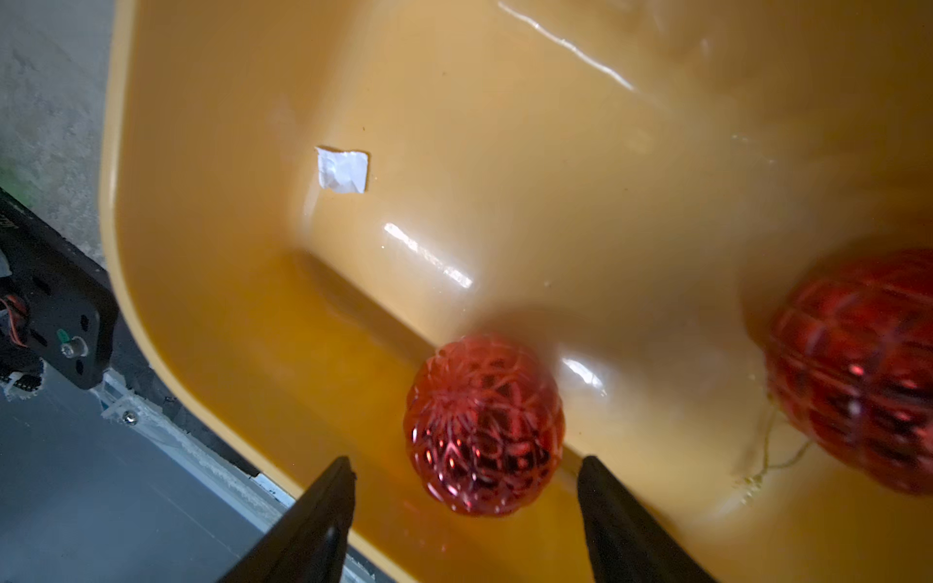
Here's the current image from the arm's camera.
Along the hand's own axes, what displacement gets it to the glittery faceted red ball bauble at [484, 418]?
Right 0.2in, up 0.4in and forward 0.4in.
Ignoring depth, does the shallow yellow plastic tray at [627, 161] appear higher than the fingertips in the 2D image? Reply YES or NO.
YES.
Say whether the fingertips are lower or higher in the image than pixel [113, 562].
Higher.
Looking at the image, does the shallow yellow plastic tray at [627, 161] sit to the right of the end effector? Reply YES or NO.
YES.
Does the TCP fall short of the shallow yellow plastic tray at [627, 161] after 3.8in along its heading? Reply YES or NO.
NO.
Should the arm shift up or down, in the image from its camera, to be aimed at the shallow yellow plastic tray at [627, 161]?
Up.
